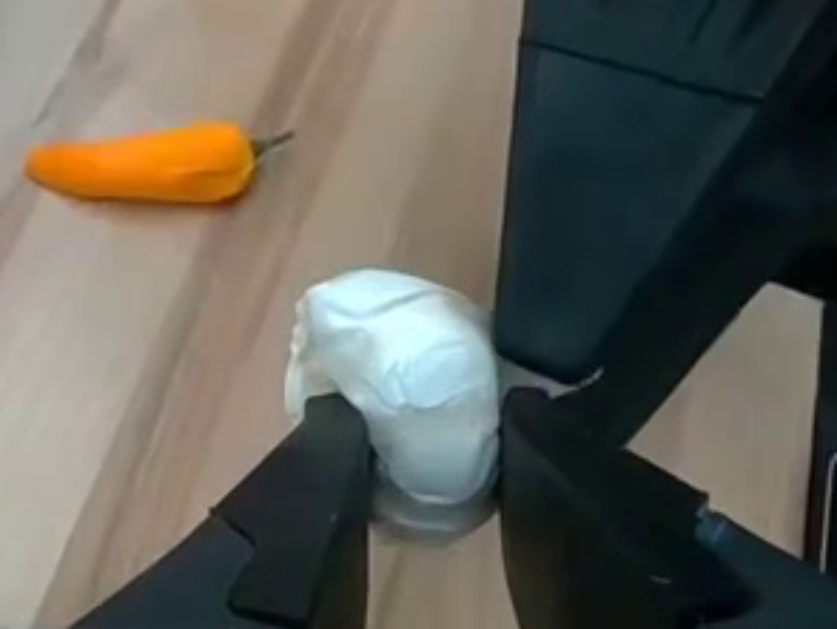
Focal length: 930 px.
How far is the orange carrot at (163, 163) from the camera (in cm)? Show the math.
Real span ~ 5.4 cm
Edge pixels: (27, 163), (254, 163)
Span in pixels = 254 - 27 = 227 px
Distance from the camera = focal length * real span / span in pixels = 930 * 5.4 / 227 = 22.1 cm
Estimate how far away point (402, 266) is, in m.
0.242
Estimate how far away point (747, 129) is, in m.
0.099
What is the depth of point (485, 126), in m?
0.269
